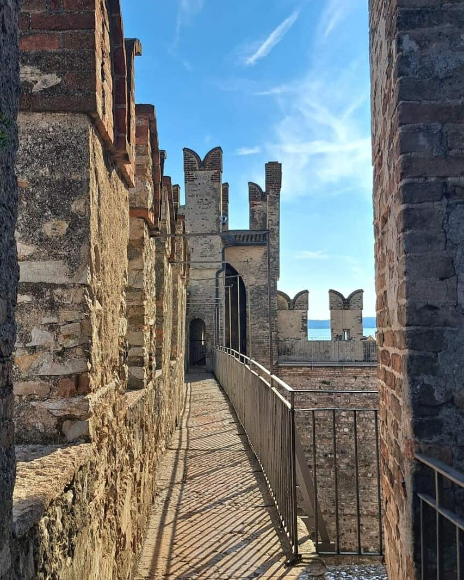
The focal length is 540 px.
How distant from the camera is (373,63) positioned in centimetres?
321

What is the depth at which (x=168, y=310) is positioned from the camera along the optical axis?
27.4ft

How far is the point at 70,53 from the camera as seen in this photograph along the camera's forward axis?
9.07 ft

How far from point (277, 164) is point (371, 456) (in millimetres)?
13241

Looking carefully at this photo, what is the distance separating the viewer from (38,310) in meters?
2.72

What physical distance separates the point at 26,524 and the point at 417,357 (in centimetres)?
174

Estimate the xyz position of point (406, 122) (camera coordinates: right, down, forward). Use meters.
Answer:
(0.83, -0.80, 2.53)

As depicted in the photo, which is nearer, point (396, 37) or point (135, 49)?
point (396, 37)

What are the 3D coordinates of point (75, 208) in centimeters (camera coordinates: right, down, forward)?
(-80, -42, 274)

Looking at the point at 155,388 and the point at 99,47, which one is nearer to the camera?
the point at 99,47

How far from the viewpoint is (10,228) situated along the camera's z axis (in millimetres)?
1623

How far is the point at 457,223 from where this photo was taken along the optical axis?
8.14 feet

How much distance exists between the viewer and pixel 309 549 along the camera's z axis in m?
4.23

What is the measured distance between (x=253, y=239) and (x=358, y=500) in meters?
18.7

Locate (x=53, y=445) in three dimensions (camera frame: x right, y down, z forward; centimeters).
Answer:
(-88, 76, 264)

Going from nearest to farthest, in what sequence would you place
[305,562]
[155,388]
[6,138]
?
[6,138] → [305,562] → [155,388]

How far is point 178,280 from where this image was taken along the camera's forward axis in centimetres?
1085

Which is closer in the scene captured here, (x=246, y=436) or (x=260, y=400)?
(x=260, y=400)

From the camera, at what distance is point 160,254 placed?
7.16 metres

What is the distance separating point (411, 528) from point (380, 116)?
2.14 meters

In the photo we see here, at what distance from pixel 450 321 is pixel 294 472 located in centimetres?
211

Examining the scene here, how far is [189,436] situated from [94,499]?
5.71m

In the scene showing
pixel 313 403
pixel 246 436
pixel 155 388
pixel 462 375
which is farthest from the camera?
pixel 313 403
